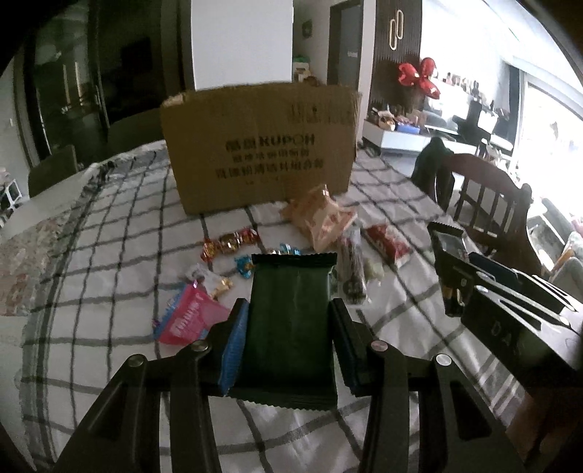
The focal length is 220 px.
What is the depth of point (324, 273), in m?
0.128
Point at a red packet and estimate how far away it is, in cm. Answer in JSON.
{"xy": [388, 242], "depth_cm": 22.7}
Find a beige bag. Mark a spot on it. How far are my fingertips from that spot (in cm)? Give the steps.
Where the fingertips would meet: pixel (288, 305), depth ~ 13.1 cm
Beige bag: pixel (321, 218), depth ~ 23.2 cm
Forward = object depth - fingertip depth = 23.2 - 13.1 = 10.1 cm
Right of the fingertips ~ 3.4 cm
Down from the fingertips ~ -6.5 cm
Distance = sqrt(forward**2 + right**2 + down**2) = sqrt(10.1**2 + 3.4**2 + (-6.5)**2) = 12.5 cm
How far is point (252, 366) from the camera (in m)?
0.090
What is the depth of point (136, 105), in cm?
104.5
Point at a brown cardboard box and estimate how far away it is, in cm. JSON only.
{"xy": [261, 146], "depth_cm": 23.3}
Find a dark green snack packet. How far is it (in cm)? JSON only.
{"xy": [290, 320], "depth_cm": 10.6}
